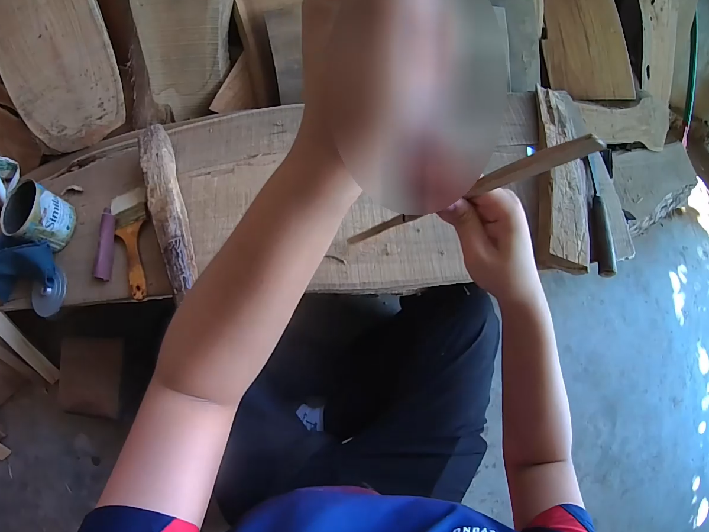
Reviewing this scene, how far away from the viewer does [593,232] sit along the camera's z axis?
0.525 m

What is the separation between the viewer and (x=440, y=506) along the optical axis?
0.269 m

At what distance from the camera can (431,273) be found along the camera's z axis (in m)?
0.501

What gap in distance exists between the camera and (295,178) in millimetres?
171

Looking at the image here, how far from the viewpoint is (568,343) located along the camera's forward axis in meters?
0.777

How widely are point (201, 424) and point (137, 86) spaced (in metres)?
0.659

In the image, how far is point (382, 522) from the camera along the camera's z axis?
0.238 meters

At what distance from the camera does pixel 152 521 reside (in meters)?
0.145

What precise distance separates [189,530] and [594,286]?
1.036 metres

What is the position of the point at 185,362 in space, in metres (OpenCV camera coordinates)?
(-0.117, 0.066, 0.226)

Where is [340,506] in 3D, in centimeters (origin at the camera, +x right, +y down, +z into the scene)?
(-0.5, 20.0, 25.8)

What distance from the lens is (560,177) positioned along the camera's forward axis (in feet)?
1.659

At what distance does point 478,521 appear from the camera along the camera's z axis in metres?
0.241

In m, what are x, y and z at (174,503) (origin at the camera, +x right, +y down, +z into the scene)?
(-0.105, 0.144, 0.165)
